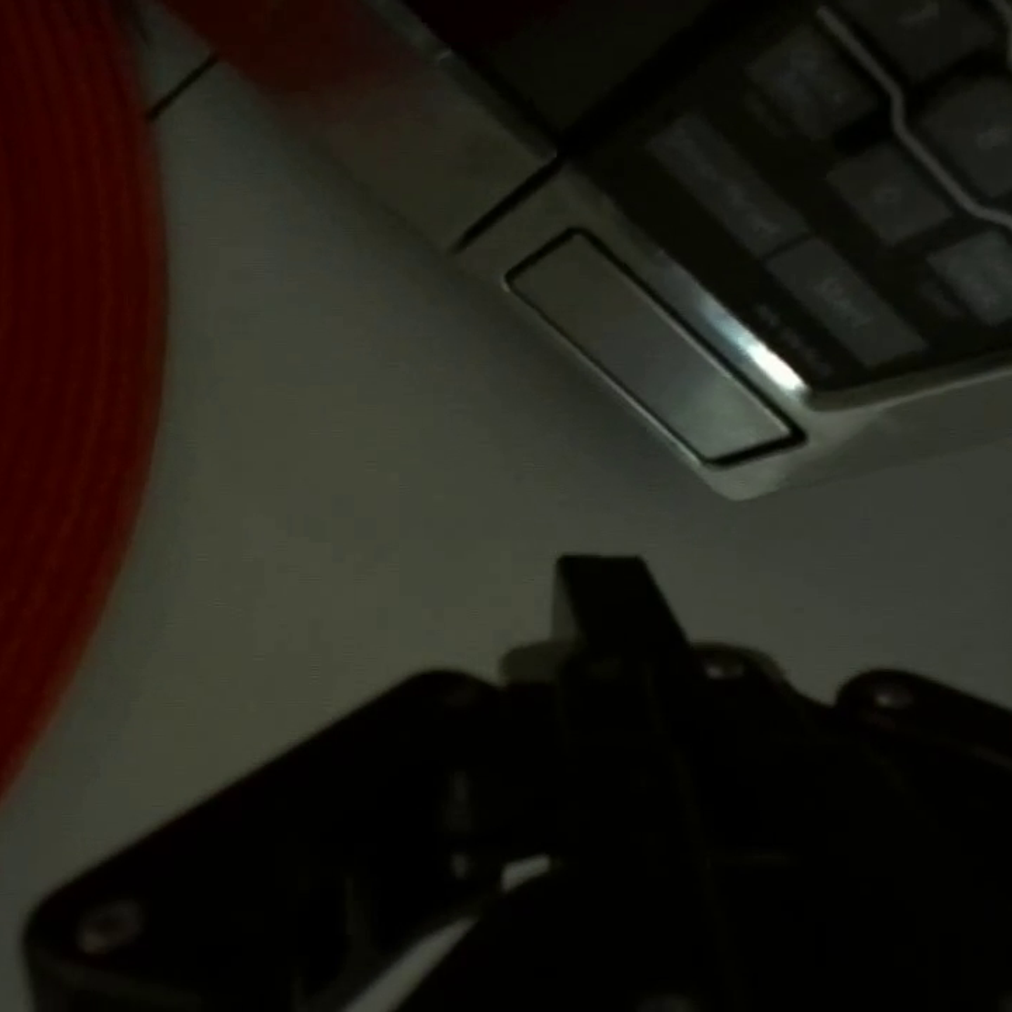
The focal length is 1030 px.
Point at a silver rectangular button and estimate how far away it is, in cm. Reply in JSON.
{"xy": [568, 283], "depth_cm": 20.5}
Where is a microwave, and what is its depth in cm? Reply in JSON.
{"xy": [893, 229], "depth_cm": 16.0}
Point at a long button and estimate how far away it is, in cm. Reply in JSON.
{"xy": [811, 271], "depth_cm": 17.4}
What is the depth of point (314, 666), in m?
0.21
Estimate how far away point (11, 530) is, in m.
0.19
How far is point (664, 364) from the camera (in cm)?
21.1
